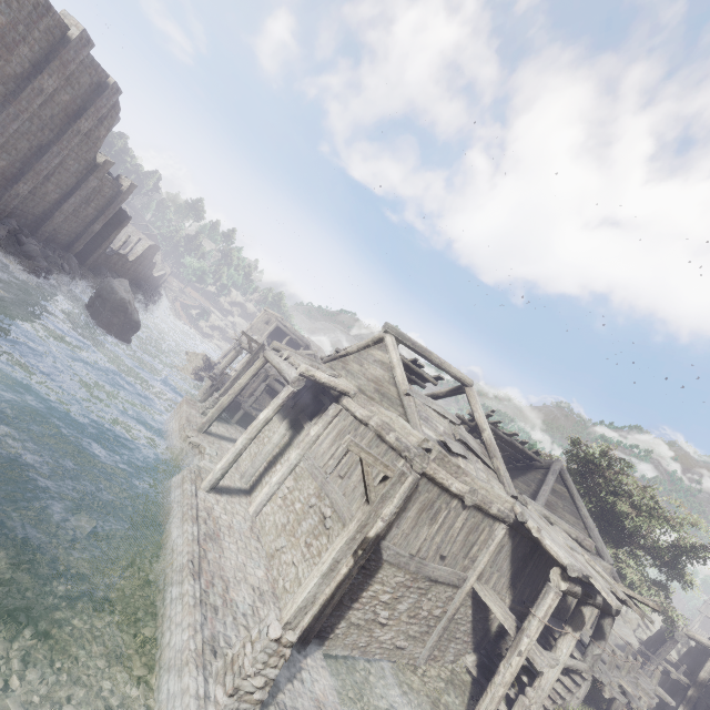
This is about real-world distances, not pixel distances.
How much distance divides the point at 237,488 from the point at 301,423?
3.47 meters

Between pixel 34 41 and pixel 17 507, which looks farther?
pixel 34 41

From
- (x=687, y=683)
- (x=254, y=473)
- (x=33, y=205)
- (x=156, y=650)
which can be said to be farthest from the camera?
(x=33, y=205)

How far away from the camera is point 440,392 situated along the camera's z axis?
16.7m

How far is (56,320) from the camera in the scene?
69.1ft

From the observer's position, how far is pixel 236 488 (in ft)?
45.5

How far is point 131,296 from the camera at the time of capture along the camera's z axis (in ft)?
102

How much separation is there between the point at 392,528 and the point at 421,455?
2174 mm

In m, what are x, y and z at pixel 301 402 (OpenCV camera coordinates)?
(-2.31, 2.03, 15.25)

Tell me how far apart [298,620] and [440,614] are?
22.8ft

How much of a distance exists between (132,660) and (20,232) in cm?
3119

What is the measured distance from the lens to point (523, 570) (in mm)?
12797

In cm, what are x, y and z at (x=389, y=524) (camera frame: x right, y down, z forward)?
(91, 440, 923)

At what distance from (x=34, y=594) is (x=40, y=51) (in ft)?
88.8

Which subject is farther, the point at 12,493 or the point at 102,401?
the point at 102,401

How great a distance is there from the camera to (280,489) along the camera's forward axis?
42.5 ft

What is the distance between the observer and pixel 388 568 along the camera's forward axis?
9883 millimetres

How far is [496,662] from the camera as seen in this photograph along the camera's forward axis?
1216cm

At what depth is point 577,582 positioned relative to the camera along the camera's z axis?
10320 mm

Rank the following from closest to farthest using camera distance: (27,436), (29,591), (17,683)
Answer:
1. (17,683)
2. (29,591)
3. (27,436)

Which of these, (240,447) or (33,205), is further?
(33,205)

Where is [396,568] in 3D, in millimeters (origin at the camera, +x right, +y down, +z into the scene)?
(1172, 6016, 10000)

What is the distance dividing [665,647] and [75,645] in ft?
107
